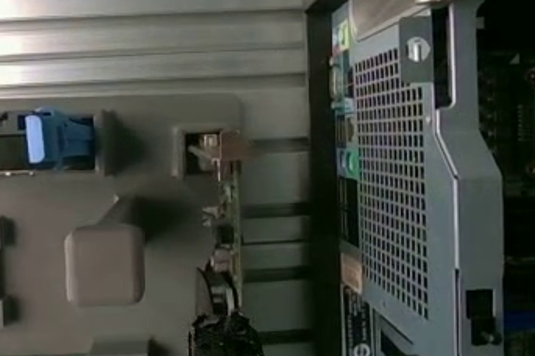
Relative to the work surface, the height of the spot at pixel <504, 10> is 20 millimetres.
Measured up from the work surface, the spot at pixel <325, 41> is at 17 millimetres.
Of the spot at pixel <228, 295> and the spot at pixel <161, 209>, the spot at pixel <228, 295> is higher.
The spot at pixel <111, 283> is 144 millimetres above the work surface.
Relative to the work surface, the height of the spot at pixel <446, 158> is 159 millimetres.
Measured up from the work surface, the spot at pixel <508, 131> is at 16 millimetres.
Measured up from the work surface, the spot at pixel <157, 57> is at 0 millimetres.
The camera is 376 millimetres above the work surface.
